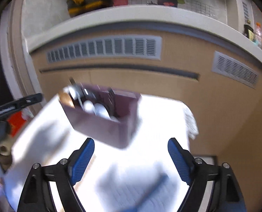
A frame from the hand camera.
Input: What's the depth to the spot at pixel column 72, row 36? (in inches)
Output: Approximately 13.3 inches.
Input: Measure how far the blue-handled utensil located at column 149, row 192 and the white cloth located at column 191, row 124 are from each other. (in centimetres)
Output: ~32.5 centimetres
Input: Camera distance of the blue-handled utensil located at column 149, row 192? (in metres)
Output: Roughly 0.159 metres.
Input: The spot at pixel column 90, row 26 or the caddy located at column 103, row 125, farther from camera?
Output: The spot at pixel column 90, row 26 is farther.
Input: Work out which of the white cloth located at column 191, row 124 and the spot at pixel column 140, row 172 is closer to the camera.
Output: That's the spot at pixel column 140, row 172.
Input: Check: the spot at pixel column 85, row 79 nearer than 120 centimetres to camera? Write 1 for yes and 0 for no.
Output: 1
